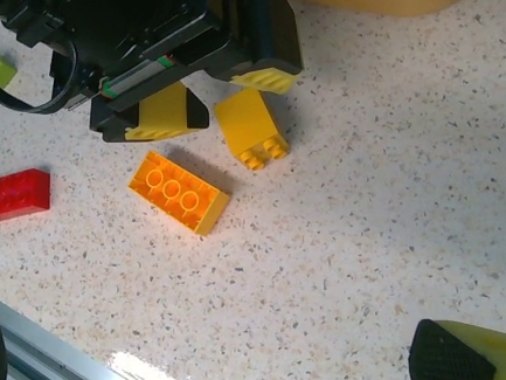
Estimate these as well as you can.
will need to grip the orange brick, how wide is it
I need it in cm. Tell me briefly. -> Somewhere near 3.1 centimeters.
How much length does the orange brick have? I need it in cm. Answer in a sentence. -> That's around 6.7 centimeters.
